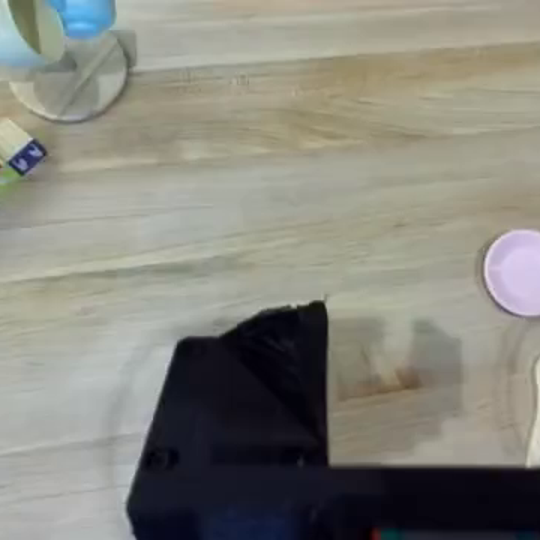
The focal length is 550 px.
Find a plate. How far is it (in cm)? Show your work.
Location: (524, 270)
Endpoints: (524, 230), (524, 317)
Apparent size = 317 − 230 = 87 px
True size ≈ 6.6 cm
Depth = focal length × true size ÷ apparent size = 550 × 6.6 ÷ 87 = 41.7 cm
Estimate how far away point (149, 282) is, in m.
0.362
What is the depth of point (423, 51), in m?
0.439
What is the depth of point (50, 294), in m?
0.351
